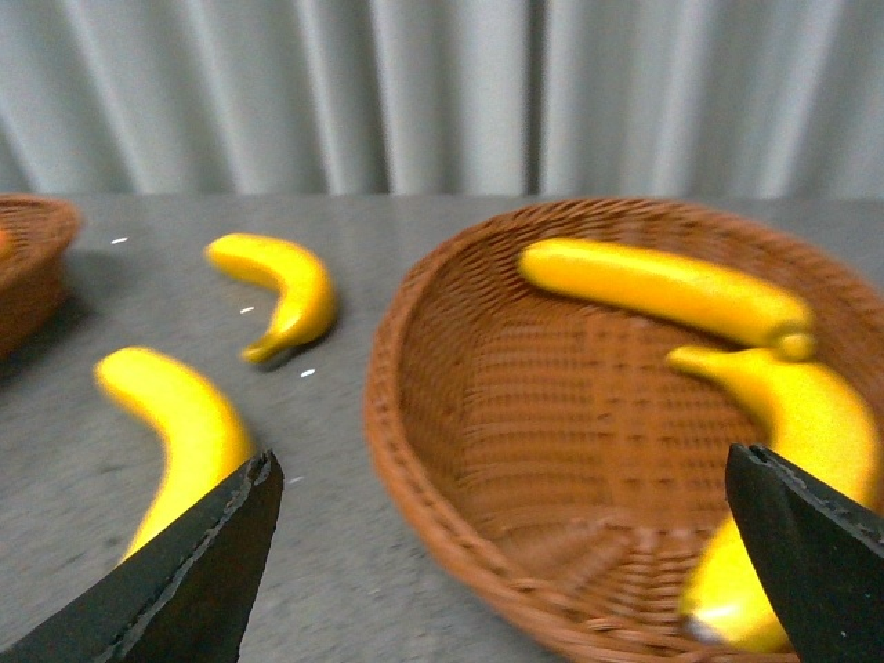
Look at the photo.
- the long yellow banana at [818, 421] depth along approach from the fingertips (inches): 4.2
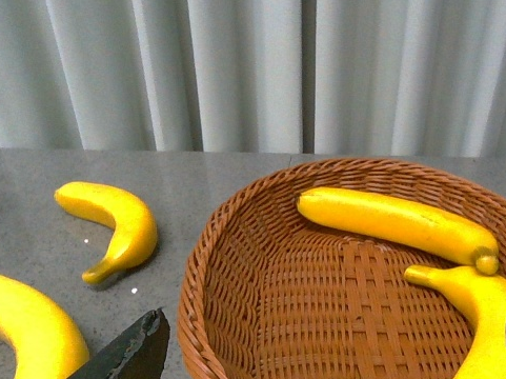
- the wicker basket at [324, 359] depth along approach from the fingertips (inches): 4.7
